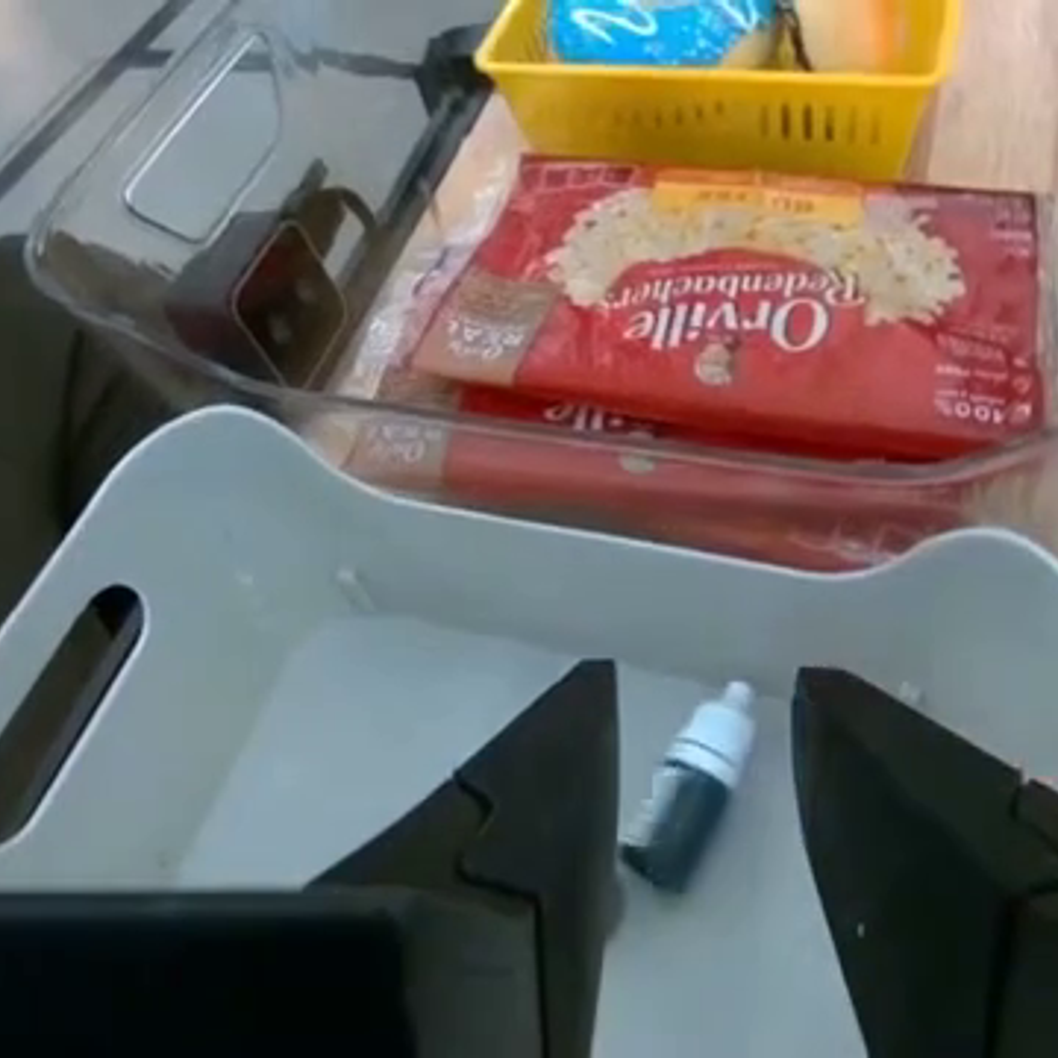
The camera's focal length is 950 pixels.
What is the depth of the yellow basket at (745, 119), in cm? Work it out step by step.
Real size ≈ 13.8 cm
Edge pixels: (501, 89), (936, 89)
Size in pixels = 936 - 501 = 435 px
Depth = focal length · real size / size in pixels = 950 · 13.8 / 435 = 30.1 cm
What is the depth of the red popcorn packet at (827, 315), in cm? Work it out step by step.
Real size ≈ 15.9 cm
Edge pixels: (450, 286), (1045, 332)
Size in pixels = √((1045 - 450)² + (332 - 286)²) = 597 px
Depth = focal length · real size / size in pixels = 950 · 15.9 / 597 = 25.3 cm
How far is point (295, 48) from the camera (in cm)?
29.3
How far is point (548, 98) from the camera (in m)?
0.314
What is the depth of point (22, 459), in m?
0.561
